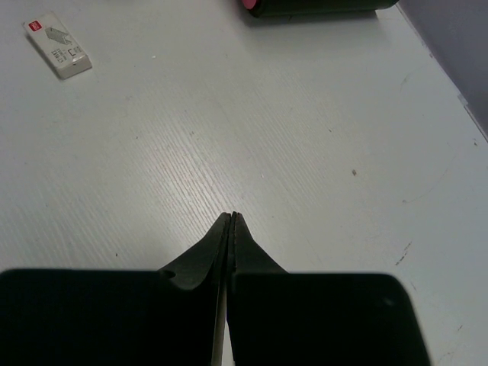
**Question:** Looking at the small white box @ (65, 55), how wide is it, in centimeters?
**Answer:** 3.0 cm

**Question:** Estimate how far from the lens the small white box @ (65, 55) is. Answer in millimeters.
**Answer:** 267 mm

